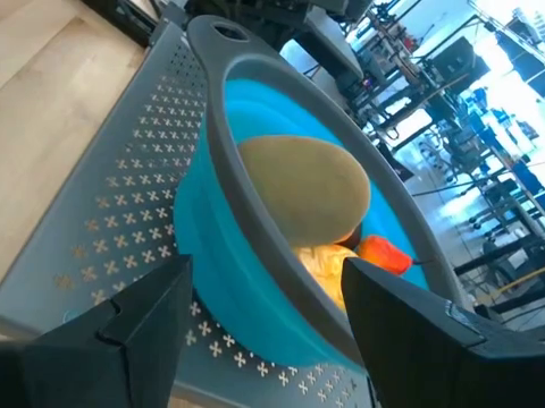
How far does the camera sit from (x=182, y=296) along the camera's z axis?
0.09m

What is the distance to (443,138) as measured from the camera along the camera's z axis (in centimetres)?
505.2

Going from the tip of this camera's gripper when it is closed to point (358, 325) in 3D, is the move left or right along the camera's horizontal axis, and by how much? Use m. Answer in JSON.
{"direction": "right", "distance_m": 0.021}

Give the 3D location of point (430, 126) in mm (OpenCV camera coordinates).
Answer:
(1942, -961, 4719)

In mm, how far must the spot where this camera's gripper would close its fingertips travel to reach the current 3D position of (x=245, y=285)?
43

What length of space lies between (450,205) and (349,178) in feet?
18.35

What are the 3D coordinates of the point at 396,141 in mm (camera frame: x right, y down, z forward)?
(1575, -805, 4853)

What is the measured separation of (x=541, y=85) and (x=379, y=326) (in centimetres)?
578.1

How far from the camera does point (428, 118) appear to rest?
4.68 m

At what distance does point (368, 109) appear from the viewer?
485.6 centimetres

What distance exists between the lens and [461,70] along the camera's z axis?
4176mm

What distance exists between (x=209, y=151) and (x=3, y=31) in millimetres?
419

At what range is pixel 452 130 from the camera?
503.3cm

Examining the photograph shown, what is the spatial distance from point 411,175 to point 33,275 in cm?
502.3

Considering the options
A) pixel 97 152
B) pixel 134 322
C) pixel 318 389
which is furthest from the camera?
pixel 318 389

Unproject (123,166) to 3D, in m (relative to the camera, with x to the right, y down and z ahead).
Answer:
(-0.084, -0.021, 0.200)

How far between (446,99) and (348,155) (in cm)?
476.7

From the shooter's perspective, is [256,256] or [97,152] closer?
[256,256]

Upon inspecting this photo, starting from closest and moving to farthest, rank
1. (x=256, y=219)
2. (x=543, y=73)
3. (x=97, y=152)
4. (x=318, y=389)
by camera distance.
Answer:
(x=256, y=219), (x=97, y=152), (x=318, y=389), (x=543, y=73)

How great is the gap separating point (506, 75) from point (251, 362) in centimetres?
570.5

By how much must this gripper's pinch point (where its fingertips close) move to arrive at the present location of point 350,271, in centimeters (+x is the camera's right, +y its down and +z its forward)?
(2.0, -0.1, -0.8)

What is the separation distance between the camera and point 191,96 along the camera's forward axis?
29.1 cm

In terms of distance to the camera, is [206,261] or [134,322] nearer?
[134,322]

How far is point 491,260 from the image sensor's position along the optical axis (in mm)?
3179

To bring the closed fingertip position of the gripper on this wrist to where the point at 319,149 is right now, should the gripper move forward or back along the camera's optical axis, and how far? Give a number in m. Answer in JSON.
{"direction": "forward", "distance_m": 0.051}

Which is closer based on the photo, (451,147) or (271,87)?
(271,87)

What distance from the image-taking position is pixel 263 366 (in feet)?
0.64
